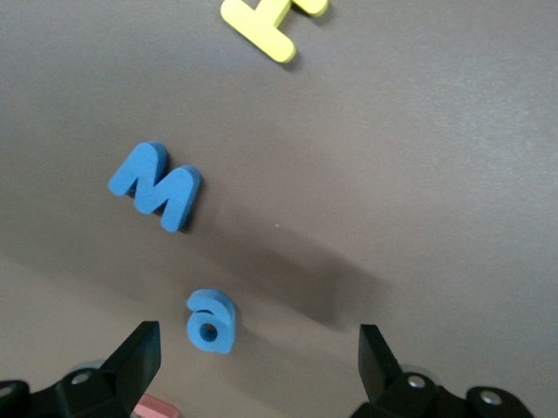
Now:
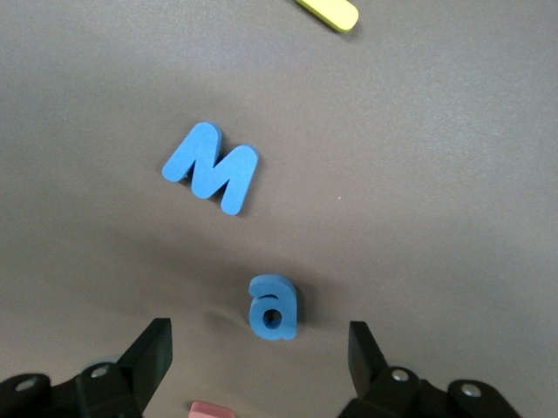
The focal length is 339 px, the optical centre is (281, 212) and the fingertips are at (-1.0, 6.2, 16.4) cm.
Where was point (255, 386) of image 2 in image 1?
[195, 389]
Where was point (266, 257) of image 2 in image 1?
[206, 272]
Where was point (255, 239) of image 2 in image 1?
[196, 255]
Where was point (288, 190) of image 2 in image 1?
[228, 211]
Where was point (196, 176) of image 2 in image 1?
[138, 192]
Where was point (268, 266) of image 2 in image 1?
[208, 281]
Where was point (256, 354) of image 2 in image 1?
[197, 362]
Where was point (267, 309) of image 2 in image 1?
[204, 323]
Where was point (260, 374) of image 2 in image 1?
[200, 379]
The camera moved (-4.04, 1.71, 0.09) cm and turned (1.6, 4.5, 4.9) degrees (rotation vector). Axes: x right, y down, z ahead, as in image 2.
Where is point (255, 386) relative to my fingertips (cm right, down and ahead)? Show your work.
Match in image 1: (195, 389)
Lens distortion: small
Without the rotation = (195, 389) rotated by (-1.6, -4.5, -4.9) degrees = (181, 413)
Parallax in x = 181 - 255 = -74 px
Pixels from centre = 181 - 281 = -100 px
Depth = (focal length · move right - pixels from centre · move ahead) / parallax = (339 · (-4.04) - (-100) · 0.09) / (-74) = (-1369.56 - (-9)) / (-74) = -1360.56 / (-74) = 18.4 cm
Right of the camera = (x - centre x) · depth / focal length = (255 - 281) · 18.4 / 339 = -1.4 cm
Down from the camera = (y - centre y) · depth / focal length = (386 - 212) · 18.4 / 339 = 9.4 cm
Offset = (right, down, depth) - fingertips = (-1.4, 9.4, 18.4) - (-1.0, 6.2, 16.4) = (-0.4, 3.2, 2.0) cm
Between the fingers? no
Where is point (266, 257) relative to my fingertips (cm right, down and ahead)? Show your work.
Match in image 1: (206, 272)
Lens distortion: small
Without the rotation = (206, 272) rotated by (-1.6, -4.5, -4.9) degrees = (183, 291)
Parallax in x = 183 - 266 = -83 px
Pixels from centre = 183 - 281 = -98 px
Depth = (focal length · move right - pixels from centre · move ahead) / parallax = (339 · (-4.04) - (-98) · 0.09) / (-83) = (-1369.56 - (-8.82)) / (-83) = -1360.74 / (-83) = 16.4 cm
Right of the camera = (x - centre x) · depth / focal length = (266 - 281) · 16.4 / 339 = -0.7 cm
Down from the camera = (y - centre y) · depth / focal length = (257 - 212) · 16.4 / 339 = 2.2 cm
Offset = (right, down, depth) - fingertips = (-0.7, 2.2, 16.4) - (-1.0, 6.2, 16.4) = (0.3, -4.0, 0.0) cm
Between the fingers? no
